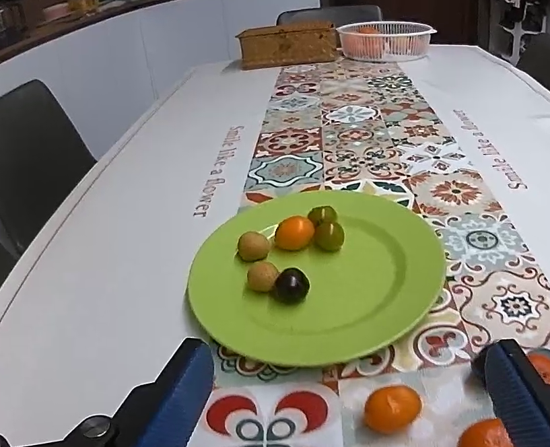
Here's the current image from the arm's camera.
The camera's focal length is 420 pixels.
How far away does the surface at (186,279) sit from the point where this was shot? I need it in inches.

15.2 in

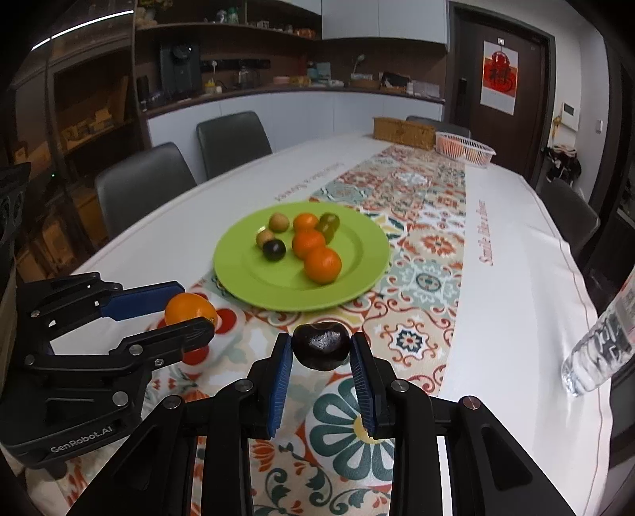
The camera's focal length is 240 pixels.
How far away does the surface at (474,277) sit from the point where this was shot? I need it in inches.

11.0 in

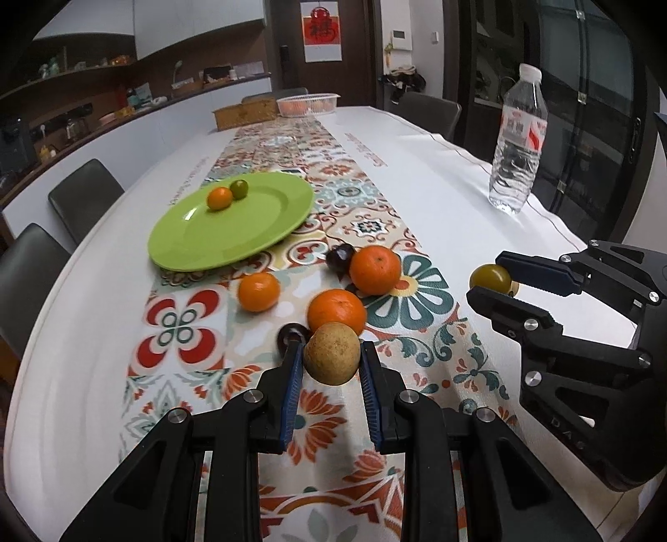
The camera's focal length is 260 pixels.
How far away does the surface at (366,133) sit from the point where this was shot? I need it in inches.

22.9 in

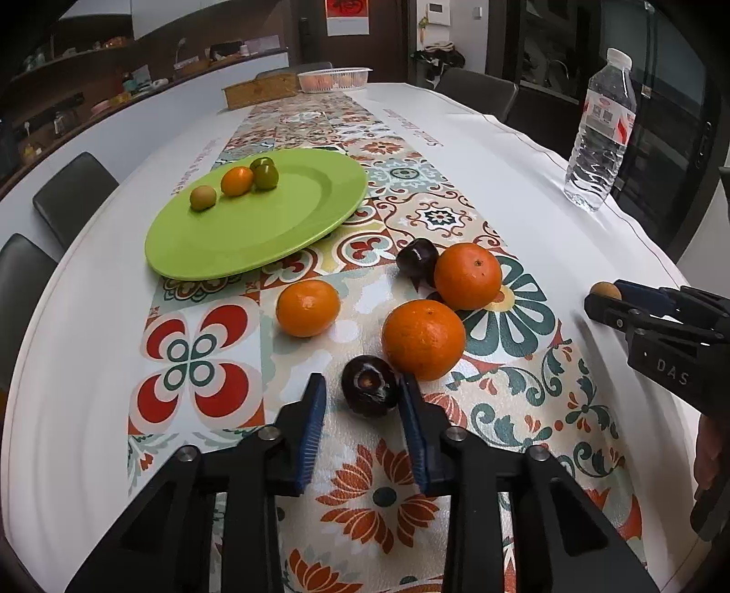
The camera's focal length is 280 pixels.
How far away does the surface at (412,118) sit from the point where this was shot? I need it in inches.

17.6 in

